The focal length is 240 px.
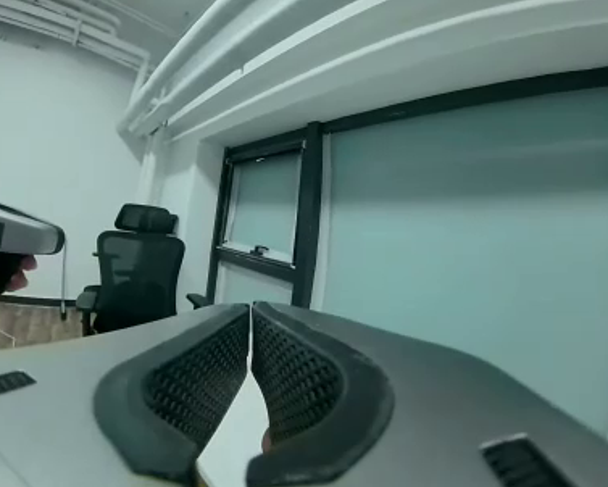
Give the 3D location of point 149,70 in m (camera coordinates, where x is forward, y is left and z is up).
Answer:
(1.771, 1.585, 1.762)

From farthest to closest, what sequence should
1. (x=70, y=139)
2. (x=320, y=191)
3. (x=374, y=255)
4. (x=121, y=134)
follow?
1. (x=121, y=134)
2. (x=70, y=139)
3. (x=320, y=191)
4. (x=374, y=255)

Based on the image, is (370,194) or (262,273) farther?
(262,273)

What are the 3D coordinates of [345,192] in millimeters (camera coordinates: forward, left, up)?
(1343, -237, 274)

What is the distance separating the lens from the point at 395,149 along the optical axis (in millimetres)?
1160

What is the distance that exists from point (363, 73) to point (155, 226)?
1.422 metres

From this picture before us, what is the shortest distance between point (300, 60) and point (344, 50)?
0.240 metres

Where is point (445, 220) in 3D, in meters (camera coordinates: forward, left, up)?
(1.042, -0.629, 0.080)

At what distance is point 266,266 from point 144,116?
1.819 m

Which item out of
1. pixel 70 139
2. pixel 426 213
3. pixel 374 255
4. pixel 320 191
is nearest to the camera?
pixel 426 213

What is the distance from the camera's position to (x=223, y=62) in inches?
39.45

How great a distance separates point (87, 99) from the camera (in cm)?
157.4

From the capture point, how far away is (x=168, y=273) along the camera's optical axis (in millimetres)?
1346

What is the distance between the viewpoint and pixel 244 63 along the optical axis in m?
1.008

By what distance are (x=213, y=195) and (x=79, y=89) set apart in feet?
6.241

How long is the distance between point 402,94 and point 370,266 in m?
0.845

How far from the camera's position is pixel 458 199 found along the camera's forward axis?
3.290ft

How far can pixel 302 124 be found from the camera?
140.0 cm

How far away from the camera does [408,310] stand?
1.145 meters

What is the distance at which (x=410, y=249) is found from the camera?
114.3 cm

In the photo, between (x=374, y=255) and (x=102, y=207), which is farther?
(x=102, y=207)

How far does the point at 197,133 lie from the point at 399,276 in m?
1.811
